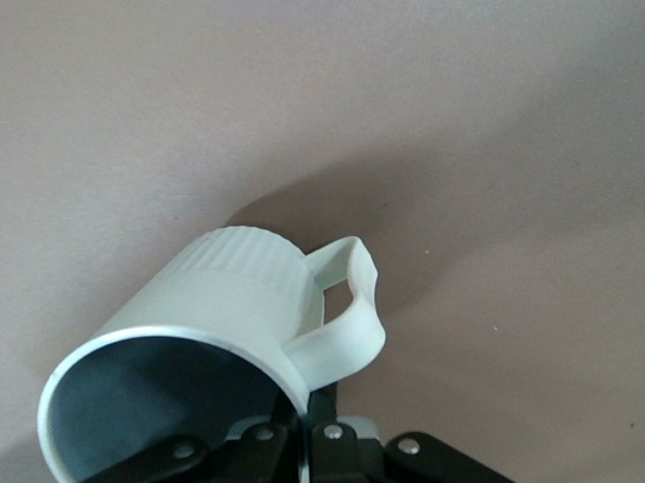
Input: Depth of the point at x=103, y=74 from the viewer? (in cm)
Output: Around 22.0 cm.
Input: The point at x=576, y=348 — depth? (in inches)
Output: Around 9.6 in.
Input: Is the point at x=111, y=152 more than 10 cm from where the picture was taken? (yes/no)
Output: Yes.
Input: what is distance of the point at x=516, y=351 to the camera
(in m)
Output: Around 0.249 m.
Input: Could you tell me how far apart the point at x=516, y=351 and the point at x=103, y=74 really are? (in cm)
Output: Around 25.5 cm.
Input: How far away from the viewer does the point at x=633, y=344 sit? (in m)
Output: Around 0.239 m.
